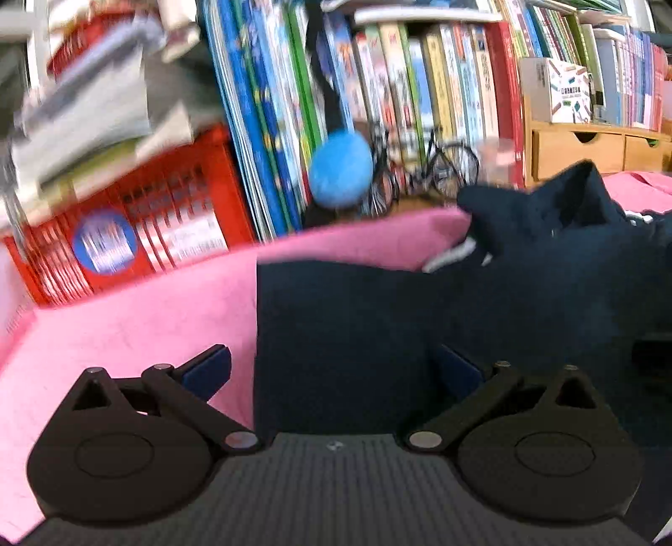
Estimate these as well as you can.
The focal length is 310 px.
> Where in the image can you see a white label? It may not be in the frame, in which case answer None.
452,254
